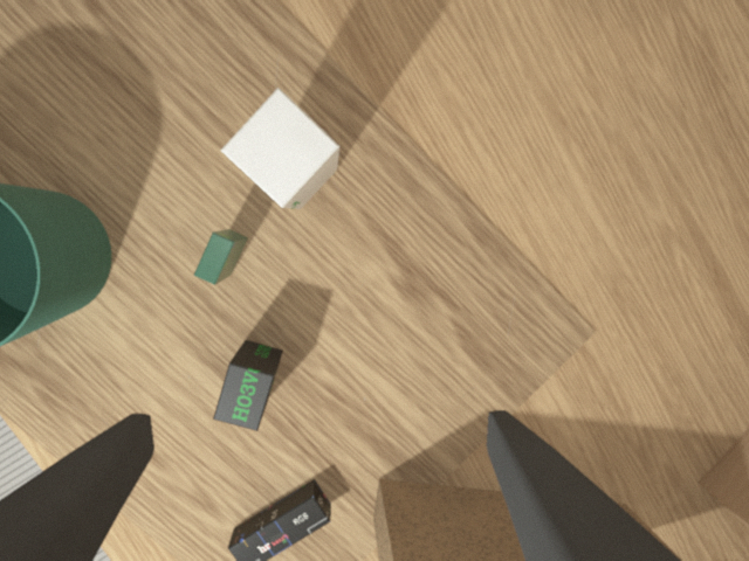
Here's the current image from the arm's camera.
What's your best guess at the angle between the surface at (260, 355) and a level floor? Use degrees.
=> 90°.
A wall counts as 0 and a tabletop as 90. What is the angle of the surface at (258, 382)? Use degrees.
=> 90°.
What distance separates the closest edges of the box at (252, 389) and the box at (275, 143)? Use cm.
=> 9.0 centimetres.
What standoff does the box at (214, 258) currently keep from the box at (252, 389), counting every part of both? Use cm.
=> 4.3 centimetres.
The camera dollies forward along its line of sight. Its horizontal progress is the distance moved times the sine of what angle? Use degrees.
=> 8°.
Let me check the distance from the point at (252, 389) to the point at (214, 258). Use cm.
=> 7.4 centimetres.
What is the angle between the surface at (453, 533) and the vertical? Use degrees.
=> 0°.
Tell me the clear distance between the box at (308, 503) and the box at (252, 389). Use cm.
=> 6.4 centimetres.
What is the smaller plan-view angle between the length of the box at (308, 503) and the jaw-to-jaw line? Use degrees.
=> 31°.
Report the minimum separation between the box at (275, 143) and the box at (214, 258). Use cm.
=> 3.6 centimetres.
